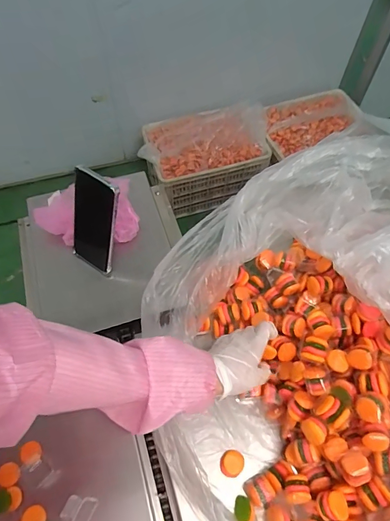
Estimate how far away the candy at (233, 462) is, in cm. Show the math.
Edges: (232, 449), (232, 477)
Physical size ≈ 3.8 cm
Size in the image = 477 - 449 = 28 px
Focal length ≈ 360 px
Depth = focal length · physical size / size in the image = 360 · 3.8 / 28 = 48.9 cm
